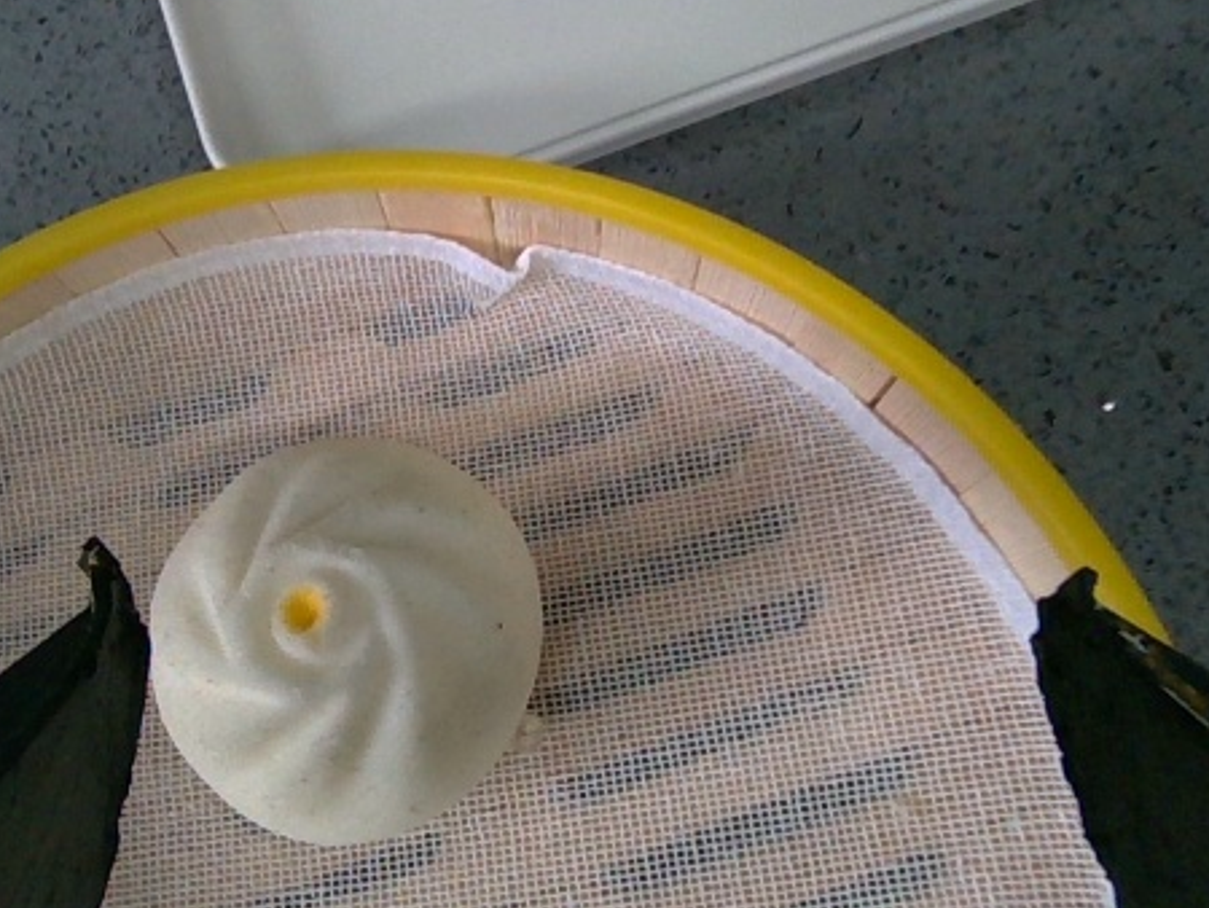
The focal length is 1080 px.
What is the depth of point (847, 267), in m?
0.216
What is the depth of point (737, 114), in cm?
23.2
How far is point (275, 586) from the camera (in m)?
0.144
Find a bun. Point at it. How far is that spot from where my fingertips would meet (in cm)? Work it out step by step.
Where the fingertips would meet: pixel (577, 628), depth ~ 10.2 cm
Bun: pixel (342, 646), depth ~ 14.0 cm
Ahead = object depth - fingertip depth = 14.0 - 10.2 = 3.8 cm
Right of the fingertips ~ -2.7 cm
Down from the fingertips ~ 1.1 cm
Total distance = sqrt(ahead**2 + right**2 + down**2) = sqrt(3.8**2 + (-2.7)**2 + 1.1**2) = 4.8 cm
